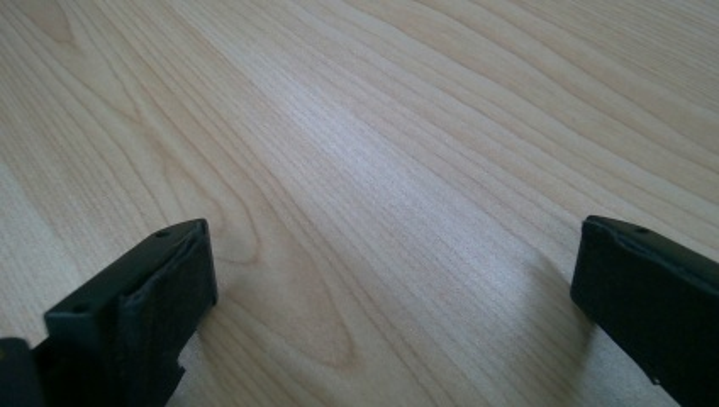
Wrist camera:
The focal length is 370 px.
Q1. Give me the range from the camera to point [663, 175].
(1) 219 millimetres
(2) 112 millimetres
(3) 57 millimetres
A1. 2

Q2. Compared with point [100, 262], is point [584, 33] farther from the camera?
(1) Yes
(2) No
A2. 1

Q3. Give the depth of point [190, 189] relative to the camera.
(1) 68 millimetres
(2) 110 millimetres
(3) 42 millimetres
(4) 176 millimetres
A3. 2

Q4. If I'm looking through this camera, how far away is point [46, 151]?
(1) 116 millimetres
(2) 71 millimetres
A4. 1

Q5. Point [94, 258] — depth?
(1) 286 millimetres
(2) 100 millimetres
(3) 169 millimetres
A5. 2

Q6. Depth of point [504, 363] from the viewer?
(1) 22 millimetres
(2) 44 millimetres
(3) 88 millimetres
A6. 3

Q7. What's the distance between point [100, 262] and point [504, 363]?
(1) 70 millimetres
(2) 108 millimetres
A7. 2

